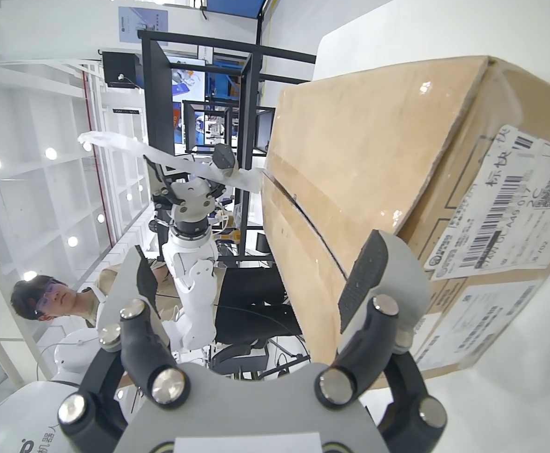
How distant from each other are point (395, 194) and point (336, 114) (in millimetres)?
93

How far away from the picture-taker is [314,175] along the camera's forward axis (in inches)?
7.90

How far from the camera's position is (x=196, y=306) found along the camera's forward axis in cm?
48.7

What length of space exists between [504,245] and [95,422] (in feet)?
0.674

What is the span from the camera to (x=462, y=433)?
226mm

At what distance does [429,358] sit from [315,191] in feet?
0.555

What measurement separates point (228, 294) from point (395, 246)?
0.923m

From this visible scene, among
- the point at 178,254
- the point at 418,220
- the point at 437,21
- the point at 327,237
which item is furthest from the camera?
the point at 178,254

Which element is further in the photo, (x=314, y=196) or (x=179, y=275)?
(x=179, y=275)

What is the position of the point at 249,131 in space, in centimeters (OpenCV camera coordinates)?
(-9.3, -32.9, 77.3)

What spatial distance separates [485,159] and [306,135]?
0.506 feet

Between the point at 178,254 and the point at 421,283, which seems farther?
the point at 178,254

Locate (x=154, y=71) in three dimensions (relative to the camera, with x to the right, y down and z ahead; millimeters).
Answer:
(-380, -486, 647)

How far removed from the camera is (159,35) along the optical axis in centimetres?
62.9

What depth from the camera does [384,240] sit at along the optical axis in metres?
0.091

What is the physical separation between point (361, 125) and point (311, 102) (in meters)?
0.096

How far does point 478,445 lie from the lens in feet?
0.680

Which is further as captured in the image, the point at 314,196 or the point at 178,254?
the point at 178,254

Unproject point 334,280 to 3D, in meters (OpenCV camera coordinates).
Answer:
(0.043, 0.040, 0.167)

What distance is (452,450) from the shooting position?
234 millimetres

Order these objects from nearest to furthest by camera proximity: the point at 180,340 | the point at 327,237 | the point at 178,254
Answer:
the point at 327,237 → the point at 178,254 → the point at 180,340

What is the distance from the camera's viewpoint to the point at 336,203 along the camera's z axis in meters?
0.164

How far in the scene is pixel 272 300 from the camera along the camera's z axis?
3.357 ft
